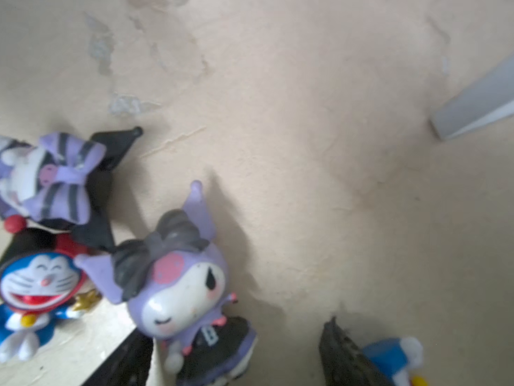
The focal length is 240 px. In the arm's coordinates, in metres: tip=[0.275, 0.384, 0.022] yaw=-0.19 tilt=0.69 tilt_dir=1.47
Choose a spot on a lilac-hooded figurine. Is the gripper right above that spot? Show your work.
Lilac-hooded figurine: at (167, 272)
Spot straight below the gripper: (234, 341)
Error right in the picture ≈ -0.020 m
Error up in the picture ≈ 0.026 m
Picture right, in the arm's axes = (cos(yaw), sin(yaw)) = (cos(-0.19), sin(-0.19)) = (0.982, -0.189)
Picture up, in the arm's axes = (-sin(yaw), cos(yaw)) = (0.189, 0.982)
Move = error right × picture right + error up × picture up = -0.020 × (0.982, -0.189) + 0.026 × (0.189, 0.982) = (-0.015, 0.029) m
Goal = tip + move = (0.275, 0.384) + (-0.015, 0.029) = (0.260, 0.413) m
Distance to move = √((-0.015)² + 0.029²) = 0.033 m
Lined up (within 0.02 m)? 0.033 ≥ 0.02, so no
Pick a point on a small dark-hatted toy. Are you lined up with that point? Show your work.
Small dark-hatted toy: at (37, 277)
Spot straight below the gripper: (234, 341)
Error right in the picture ≈ -0.070 m
Error up in the picture ≈ 0.024 m
Picture right, in the arm's axes = (cos(yaw), sin(yaw)) = (cos(-0.19), sin(-0.19)) = (0.982, -0.189)
Picture up, in the arm's axes = (-sin(yaw), cos(yaw)) = (0.189, 0.982)
Move = error right × picture right + error up × picture up = -0.070 × (0.982, -0.189) + 0.024 × (0.189, 0.982) = (-0.064, 0.037) m
Goal = tip + move = (0.275, 0.384) + (-0.064, 0.037) = (0.211, 0.421) m
Distance to move = √((-0.064)² + 0.037²) = 0.074 m
Lined up (within 0.02 m)? 0.074 ≥ 0.02, so no
